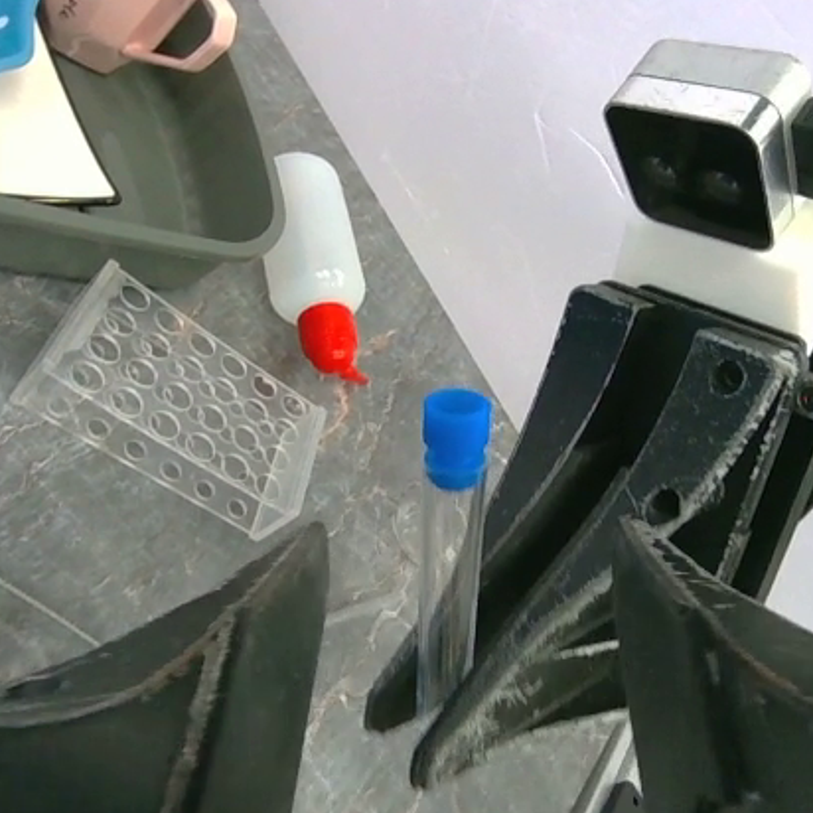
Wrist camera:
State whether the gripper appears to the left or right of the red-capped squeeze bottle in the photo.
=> right
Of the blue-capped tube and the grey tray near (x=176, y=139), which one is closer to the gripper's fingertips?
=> the blue-capped tube
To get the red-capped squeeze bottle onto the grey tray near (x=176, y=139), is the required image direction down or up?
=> up
